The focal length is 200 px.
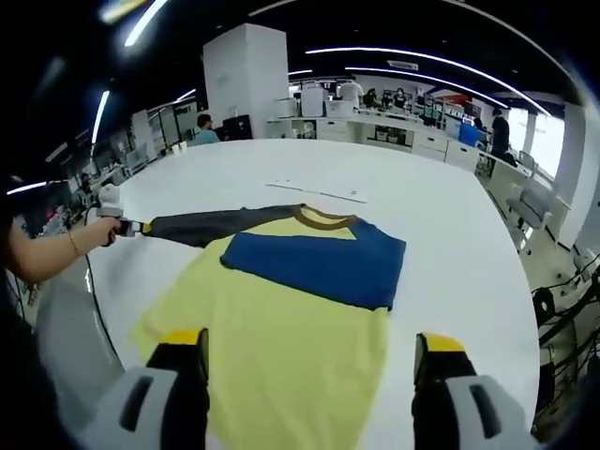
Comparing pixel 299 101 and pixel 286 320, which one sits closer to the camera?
pixel 286 320

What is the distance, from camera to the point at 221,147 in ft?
3.74

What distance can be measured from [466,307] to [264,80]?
314.3 cm

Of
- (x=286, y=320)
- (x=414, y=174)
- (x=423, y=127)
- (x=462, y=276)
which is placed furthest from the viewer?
(x=423, y=127)

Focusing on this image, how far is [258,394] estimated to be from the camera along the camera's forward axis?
168 mm

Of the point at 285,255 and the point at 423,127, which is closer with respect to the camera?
the point at 285,255

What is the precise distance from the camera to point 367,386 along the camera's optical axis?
171mm

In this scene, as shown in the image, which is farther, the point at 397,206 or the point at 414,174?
the point at 414,174

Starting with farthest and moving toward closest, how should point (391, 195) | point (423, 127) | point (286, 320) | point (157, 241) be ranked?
1. point (423, 127)
2. point (391, 195)
3. point (157, 241)
4. point (286, 320)

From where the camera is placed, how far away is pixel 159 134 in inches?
159.16

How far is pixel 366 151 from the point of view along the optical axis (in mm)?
821

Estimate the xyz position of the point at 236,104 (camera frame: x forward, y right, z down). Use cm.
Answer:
(213.1, -100.3, -191.0)

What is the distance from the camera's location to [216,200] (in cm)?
52.6

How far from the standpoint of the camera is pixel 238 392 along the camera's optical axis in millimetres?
168

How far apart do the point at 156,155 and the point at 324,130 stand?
5.38 meters

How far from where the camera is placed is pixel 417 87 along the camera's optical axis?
395.1 cm

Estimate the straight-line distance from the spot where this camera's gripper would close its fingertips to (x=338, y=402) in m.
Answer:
0.13

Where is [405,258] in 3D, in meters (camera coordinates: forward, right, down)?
(0.318, 0.171, 0.030)

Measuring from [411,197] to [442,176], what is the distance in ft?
0.99

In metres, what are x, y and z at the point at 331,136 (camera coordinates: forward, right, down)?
(2.089, 0.270, -1.242)

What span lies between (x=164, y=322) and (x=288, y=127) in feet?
9.95

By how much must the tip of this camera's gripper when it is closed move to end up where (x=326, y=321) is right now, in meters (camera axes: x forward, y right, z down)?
(0.114, 0.012, 0.049)

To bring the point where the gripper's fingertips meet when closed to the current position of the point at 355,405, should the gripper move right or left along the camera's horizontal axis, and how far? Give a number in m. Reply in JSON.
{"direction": "right", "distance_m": 0.040}

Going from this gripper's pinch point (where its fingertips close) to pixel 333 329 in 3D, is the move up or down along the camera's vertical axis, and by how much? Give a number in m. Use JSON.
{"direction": "down", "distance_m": 0.057}

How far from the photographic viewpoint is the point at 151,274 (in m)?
0.31

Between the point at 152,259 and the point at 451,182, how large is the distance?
37.98 inches

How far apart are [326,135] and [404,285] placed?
7.409 ft
